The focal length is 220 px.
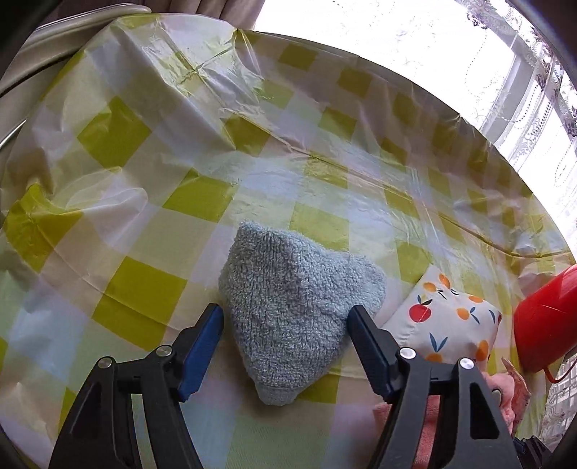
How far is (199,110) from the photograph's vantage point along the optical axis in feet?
0.622

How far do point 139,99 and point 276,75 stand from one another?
0.243 meters

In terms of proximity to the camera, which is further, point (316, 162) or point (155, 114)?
point (316, 162)

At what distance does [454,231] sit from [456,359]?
0.253 metres

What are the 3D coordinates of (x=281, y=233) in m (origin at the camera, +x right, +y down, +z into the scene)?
(-0.002, -0.008, 0.119)

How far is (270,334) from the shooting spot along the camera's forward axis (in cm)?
10.2

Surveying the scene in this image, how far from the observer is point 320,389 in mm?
116

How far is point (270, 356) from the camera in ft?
0.324

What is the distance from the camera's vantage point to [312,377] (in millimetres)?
100

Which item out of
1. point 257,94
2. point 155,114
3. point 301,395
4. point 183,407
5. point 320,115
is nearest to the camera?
point 183,407

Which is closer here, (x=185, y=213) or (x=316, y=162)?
(x=185, y=213)

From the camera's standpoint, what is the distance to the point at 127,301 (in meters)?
0.118

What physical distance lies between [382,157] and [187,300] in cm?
34.7

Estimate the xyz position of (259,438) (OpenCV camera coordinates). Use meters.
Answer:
(-0.014, 0.106, 0.090)

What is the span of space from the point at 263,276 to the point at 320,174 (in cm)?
18.3

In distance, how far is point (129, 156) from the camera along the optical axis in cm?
15.0

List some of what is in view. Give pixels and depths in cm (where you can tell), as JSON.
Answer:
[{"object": "red bucket", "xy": [544, 320]}, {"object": "blue terry cloth", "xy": [295, 306], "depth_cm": 10.8}, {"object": "table", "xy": [324, 108], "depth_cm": 30.5}, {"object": "fruit-print pouch", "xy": [447, 320], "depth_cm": 12.2}]

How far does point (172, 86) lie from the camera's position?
153 mm
